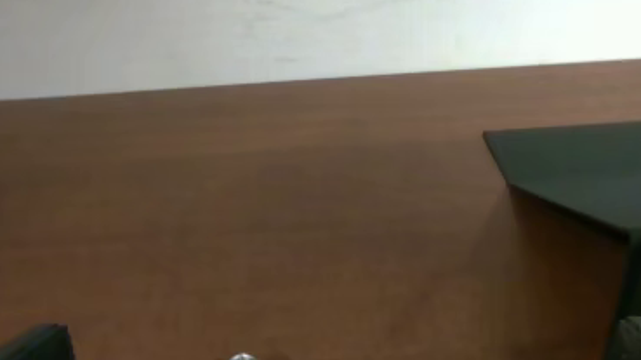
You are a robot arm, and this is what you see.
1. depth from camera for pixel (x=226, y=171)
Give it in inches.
About 18.7in
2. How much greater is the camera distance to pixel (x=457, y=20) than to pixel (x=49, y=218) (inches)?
About 6.1in
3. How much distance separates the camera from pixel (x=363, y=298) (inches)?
About 13.6in
